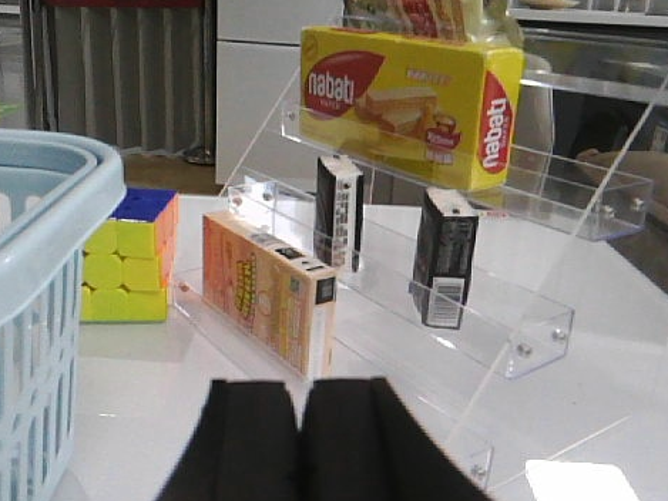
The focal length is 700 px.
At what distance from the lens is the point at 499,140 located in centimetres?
46.8

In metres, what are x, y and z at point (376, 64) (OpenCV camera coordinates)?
(0.031, -0.134, 0.508)

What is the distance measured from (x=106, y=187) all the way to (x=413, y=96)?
0.812ft

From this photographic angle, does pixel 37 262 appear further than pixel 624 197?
No

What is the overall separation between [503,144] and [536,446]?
7.71 inches

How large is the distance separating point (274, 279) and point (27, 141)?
19.8 cm

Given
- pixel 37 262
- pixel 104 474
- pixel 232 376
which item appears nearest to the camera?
pixel 37 262

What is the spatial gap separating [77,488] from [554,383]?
34.3 centimetres

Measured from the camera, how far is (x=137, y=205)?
1.853ft

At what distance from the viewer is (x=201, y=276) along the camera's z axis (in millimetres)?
600

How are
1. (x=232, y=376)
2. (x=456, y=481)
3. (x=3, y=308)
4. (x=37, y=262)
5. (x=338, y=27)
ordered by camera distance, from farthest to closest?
(x=338, y=27) > (x=232, y=376) > (x=37, y=262) > (x=3, y=308) > (x=456, y=481)

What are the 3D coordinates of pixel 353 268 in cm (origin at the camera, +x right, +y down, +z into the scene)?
(1.4, 1.2, 49.1)

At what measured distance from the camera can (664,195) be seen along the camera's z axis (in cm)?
42.8

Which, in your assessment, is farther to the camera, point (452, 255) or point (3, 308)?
point (452, 255)

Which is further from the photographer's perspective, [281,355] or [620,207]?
[281,355]

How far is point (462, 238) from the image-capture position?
0.41 meters

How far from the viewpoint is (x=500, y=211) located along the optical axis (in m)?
0.47

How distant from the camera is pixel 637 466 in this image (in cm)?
45.2

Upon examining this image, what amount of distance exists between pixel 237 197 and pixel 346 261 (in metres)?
0.15

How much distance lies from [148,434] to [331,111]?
0.929ft

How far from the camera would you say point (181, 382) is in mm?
496

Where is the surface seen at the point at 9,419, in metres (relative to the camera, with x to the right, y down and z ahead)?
(-0.131, 0.068, 0.278)

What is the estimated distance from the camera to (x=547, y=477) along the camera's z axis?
43.3 centimetres
